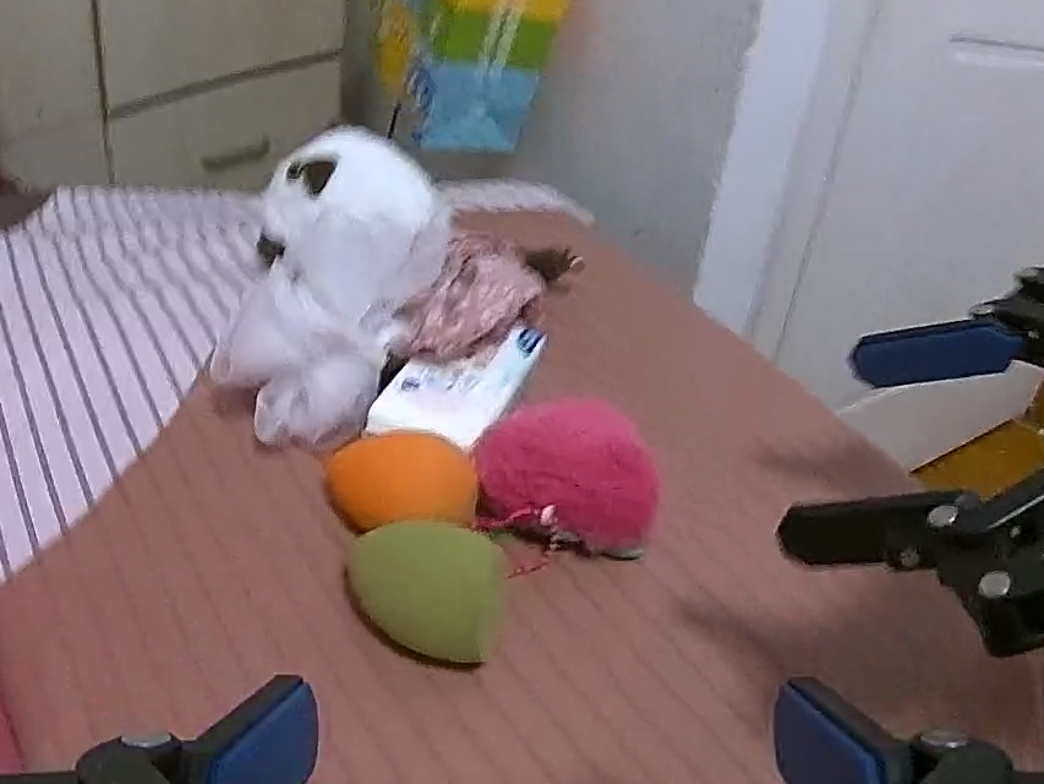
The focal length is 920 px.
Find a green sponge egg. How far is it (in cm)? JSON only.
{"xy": [422, 581], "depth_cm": 25.6}
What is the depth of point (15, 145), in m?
0.87
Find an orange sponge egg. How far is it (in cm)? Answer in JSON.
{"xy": [395, 477], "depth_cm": 28.7}
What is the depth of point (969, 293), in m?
1.11
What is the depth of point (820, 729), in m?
0.12
